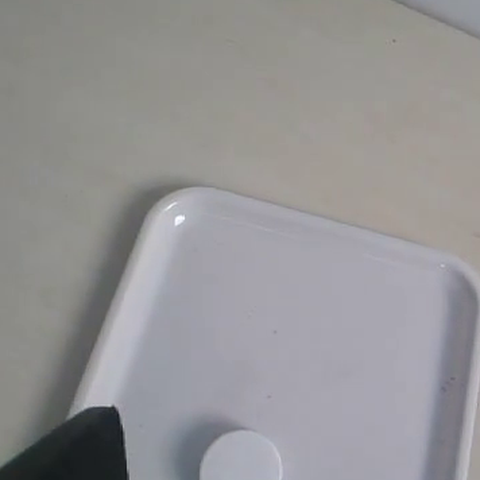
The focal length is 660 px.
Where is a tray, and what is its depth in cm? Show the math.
Location: (355, 376)
Opposite edges: (77, 393), (471, 446)
Span in the image = √((471 − 77)² + (446 − 393)²) = 398 px
Real span ≈ 19.6 cm
Distance from the camera = focal length × real span / span in the image = 660 × 19.6 / 398 = 32.5 cm
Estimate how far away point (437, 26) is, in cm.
44.1
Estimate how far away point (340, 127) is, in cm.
40.2
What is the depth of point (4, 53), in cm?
38.4
